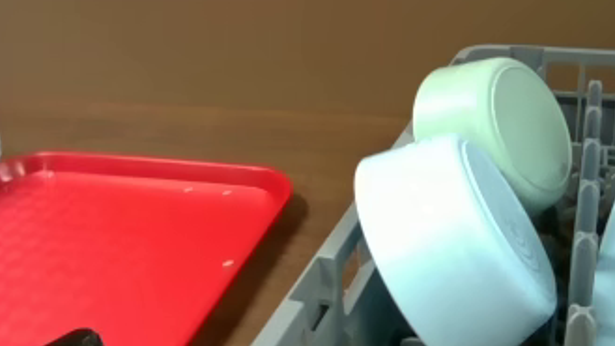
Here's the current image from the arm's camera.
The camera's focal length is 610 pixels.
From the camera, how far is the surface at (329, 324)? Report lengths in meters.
0.274 m
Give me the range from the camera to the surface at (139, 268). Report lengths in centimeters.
45.2 cm
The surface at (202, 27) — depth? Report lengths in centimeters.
67.9 cm
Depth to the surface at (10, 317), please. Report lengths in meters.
0.426 m
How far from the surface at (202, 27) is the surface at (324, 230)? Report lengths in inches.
12.5 in
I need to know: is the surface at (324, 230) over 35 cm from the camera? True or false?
True
